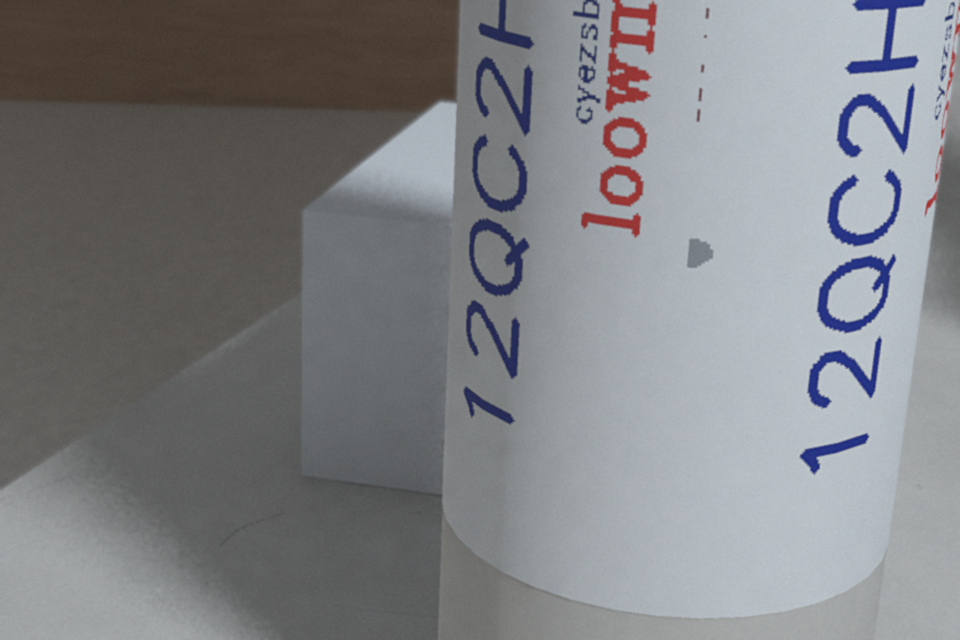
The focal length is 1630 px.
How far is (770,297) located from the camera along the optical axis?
18.1 cm

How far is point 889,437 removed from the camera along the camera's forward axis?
20.0 cm

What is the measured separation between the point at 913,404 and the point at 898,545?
7.3 centimetres

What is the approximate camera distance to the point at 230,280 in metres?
2.466

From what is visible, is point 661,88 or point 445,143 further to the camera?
point 445,143

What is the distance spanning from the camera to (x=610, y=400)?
0.186 m

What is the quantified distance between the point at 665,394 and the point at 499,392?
22 millimetres

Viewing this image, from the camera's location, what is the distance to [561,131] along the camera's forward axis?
180 mm

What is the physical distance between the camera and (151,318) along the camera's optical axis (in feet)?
7.526

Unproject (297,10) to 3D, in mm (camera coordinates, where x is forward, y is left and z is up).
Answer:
(3534, 396, 672)

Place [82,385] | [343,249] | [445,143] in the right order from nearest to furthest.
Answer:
1. [343,249]
2. [445,143]
3. [82,385]

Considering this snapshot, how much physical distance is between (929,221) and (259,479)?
0.530 ft

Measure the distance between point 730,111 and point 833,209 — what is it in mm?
17

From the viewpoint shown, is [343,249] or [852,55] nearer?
[852,55]

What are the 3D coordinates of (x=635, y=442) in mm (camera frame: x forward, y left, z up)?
(187, -18, -14)

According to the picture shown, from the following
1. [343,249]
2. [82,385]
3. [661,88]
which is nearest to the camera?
[661,88]

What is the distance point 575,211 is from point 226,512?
14.3cm

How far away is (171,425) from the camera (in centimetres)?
34.0

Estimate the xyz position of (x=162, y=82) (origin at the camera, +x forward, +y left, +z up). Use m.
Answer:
(3.570, 0.697, 0.521)

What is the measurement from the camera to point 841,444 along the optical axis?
0.192m

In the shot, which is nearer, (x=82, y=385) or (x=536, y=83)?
(x=536, y=83)

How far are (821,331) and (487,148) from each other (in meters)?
0.044

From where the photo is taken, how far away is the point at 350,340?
0.306 metres
